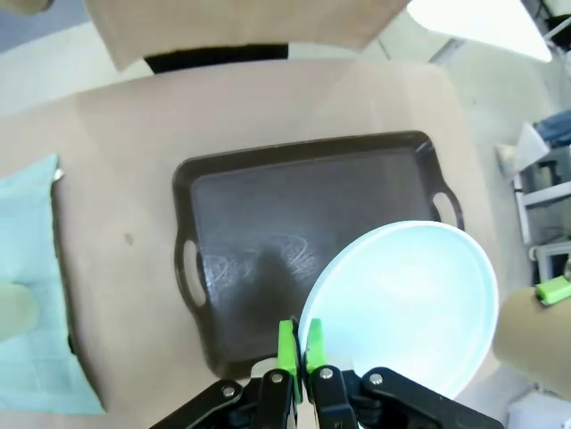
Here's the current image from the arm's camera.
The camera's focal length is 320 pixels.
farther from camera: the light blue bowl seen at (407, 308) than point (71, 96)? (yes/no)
No
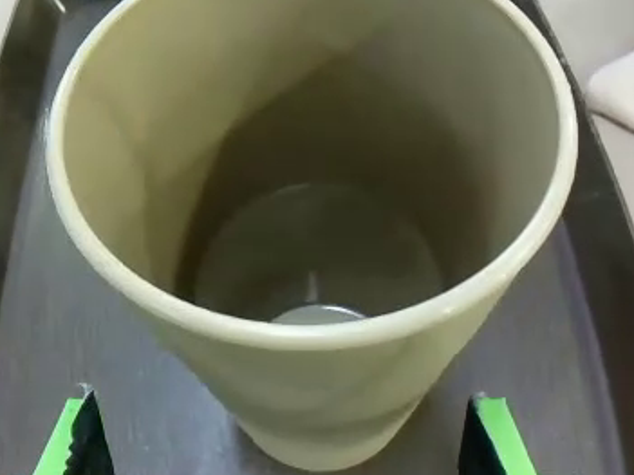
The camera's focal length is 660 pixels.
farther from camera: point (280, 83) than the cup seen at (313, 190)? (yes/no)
No
